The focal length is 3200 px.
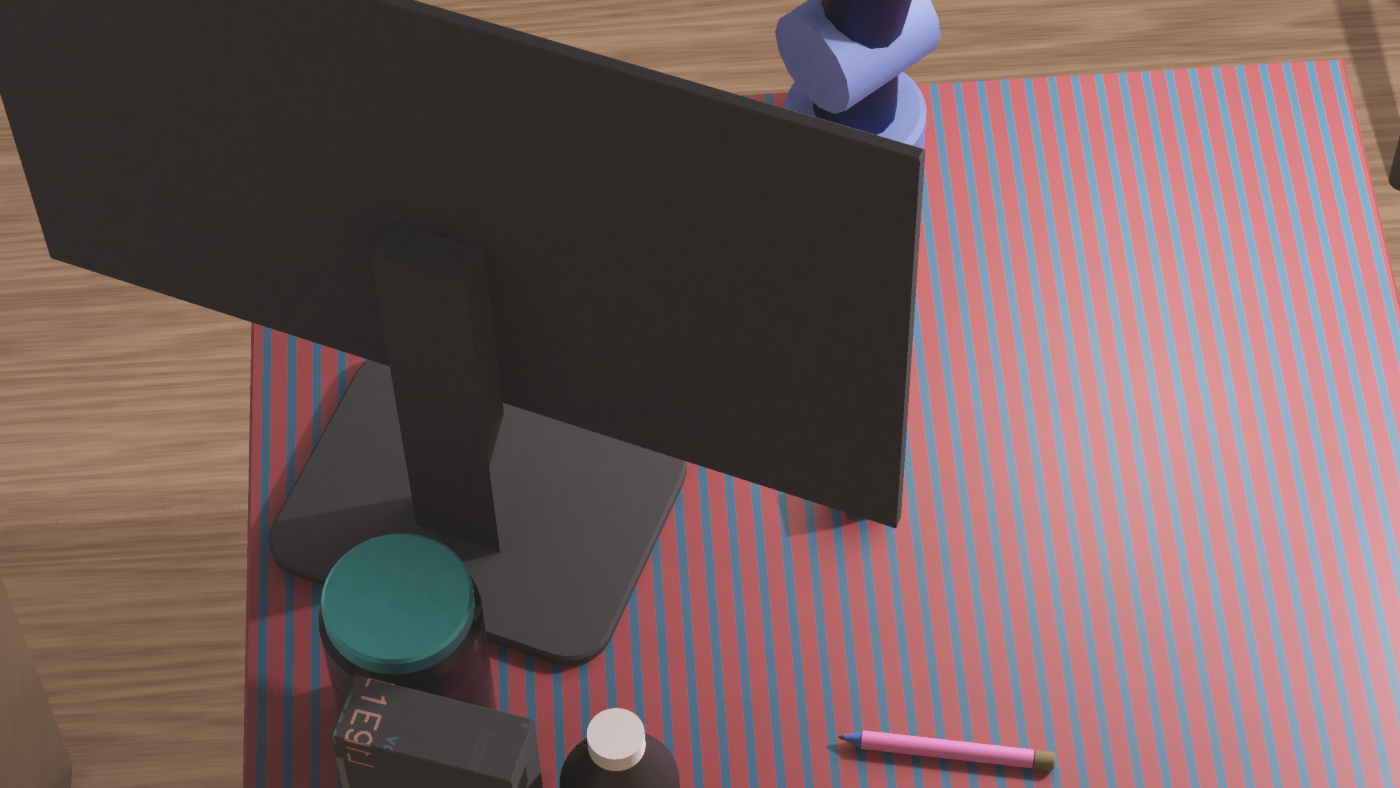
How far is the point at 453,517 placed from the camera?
1901 millimetres

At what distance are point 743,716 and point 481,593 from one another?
17.4cm

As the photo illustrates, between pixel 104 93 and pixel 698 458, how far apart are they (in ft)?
1.257

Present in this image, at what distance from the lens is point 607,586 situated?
6.232 feet

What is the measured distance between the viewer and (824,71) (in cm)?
199.0

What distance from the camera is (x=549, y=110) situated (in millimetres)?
1584

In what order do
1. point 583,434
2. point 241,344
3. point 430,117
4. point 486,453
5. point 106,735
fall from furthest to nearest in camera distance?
point 241,344 → point 106,735 → point 583,434 → point 486,453 → point 430,117

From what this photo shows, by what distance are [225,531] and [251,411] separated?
1.015 metres

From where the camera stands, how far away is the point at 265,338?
2.018 metres

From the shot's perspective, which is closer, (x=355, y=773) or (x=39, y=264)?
(x=355, y=773)

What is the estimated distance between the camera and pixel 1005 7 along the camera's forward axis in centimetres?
333.1

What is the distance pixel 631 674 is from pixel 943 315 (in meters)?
0.322

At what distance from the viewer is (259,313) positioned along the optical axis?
185.0cm

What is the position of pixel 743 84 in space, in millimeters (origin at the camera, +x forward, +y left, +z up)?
(3278, -45, 317)

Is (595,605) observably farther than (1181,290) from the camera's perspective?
No

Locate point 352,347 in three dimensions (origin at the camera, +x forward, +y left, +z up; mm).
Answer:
(1840, 200, 27)

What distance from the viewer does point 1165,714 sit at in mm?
1856
